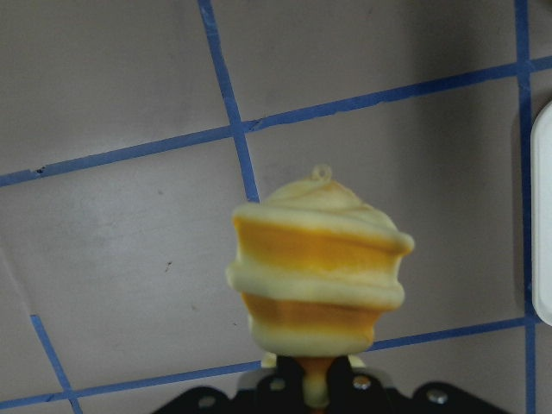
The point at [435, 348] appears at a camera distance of 40.5 cm.
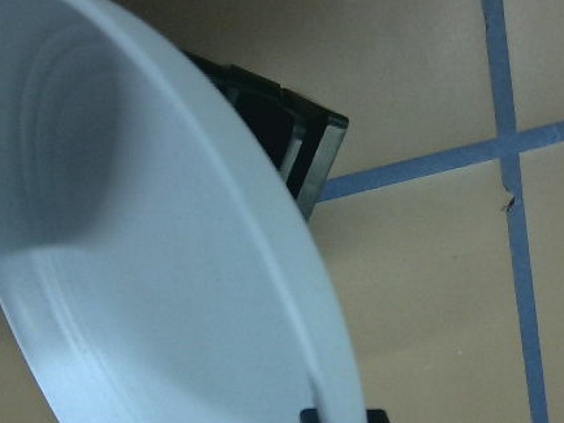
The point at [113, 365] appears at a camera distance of 24.5 cm.
